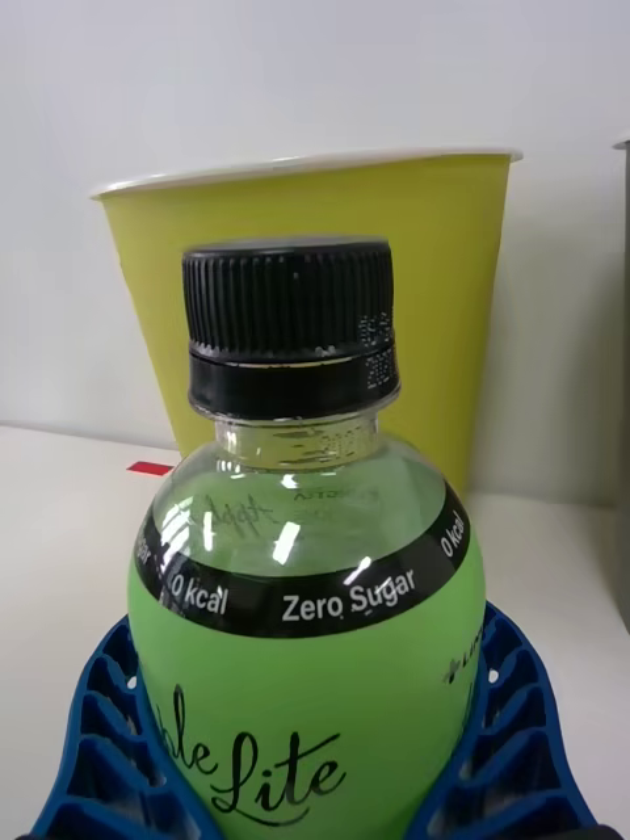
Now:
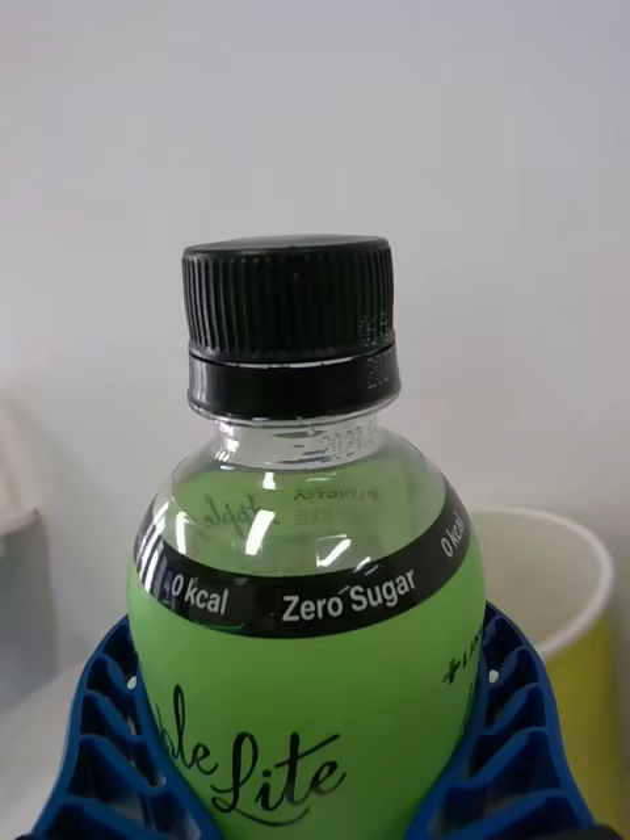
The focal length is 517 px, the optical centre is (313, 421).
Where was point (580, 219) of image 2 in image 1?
out of view
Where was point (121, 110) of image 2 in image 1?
out of view
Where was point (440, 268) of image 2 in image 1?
out of view
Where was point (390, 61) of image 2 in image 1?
out of view
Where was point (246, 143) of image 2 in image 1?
out of view
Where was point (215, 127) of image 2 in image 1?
out of view
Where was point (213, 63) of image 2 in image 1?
out of view
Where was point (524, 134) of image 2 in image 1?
out of view
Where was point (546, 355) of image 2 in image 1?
out of view
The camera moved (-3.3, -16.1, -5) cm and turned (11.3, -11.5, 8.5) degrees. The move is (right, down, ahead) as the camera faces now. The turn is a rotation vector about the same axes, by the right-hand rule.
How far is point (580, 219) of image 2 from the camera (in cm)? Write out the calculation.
Match in image 1: out of view, so can't triangulate
Depth ≈ 30.9 cm
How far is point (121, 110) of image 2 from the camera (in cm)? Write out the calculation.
Match in image 1: out of view, so can't triangulate
Depth ≈ 43.7 cm
